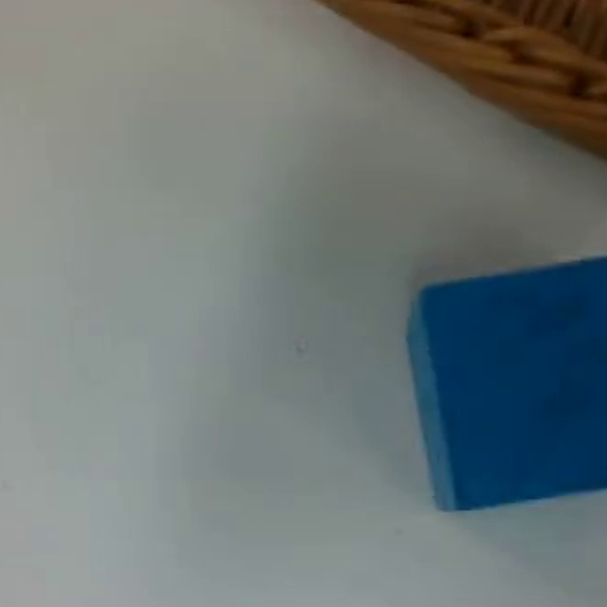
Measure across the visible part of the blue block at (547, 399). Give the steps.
Real size ≈ 4.8 cm
Opposite edges: (526, 272), (563, 493)
Size in the image = √((563 − 526)² + (493 − 272)²) = 224 px
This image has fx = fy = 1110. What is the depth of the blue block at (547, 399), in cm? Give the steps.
Depth = focal length × real size / size in the image = 1110 × 4.8 / 224 = 23.8 cm
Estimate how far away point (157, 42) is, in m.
0.295
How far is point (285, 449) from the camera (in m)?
0.286
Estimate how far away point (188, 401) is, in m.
0.288
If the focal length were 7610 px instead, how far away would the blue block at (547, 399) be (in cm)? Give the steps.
Depth = focal length × real size / size in the image = 7610 × 4.8 / 224 = 163.1 cm
